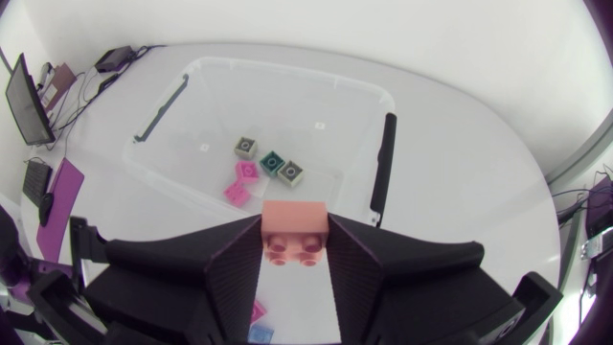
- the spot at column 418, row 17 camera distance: 37.4 cm
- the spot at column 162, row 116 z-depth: 24.9 cm
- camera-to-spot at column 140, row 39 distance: 64.4 cm
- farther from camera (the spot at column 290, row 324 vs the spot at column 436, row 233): the spot at column 436, row 233
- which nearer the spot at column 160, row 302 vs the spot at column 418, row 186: the spot at column 160, row 302
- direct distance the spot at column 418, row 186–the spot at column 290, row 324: 31.5 cm
